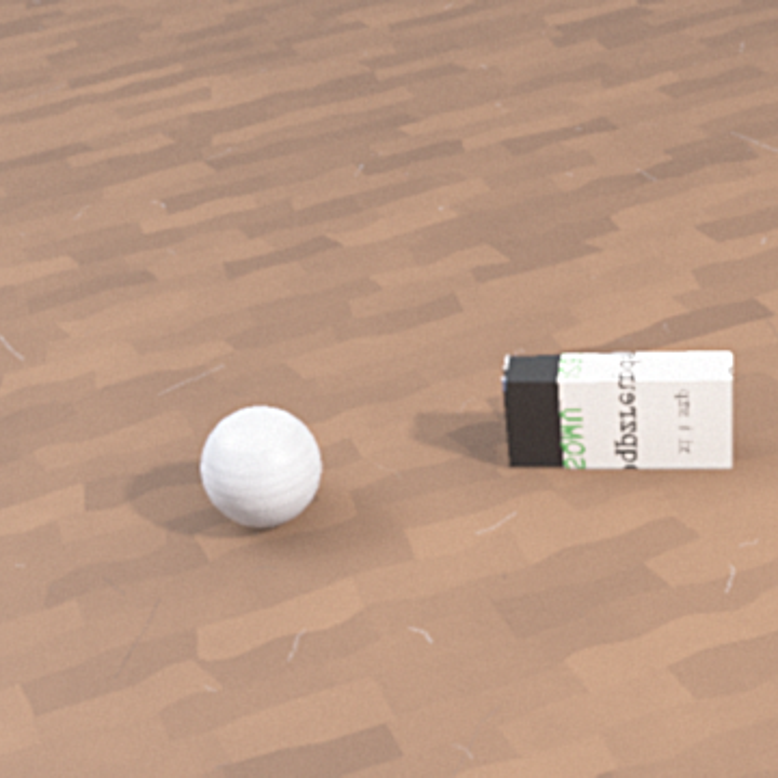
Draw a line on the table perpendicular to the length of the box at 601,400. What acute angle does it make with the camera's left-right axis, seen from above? 77 degrees.
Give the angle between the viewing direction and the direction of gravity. 59 degrees.
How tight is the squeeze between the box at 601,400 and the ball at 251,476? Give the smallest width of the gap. 0.06 meters.
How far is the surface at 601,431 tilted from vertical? 0 degrees.
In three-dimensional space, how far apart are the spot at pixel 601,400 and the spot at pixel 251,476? 0.12 meters.
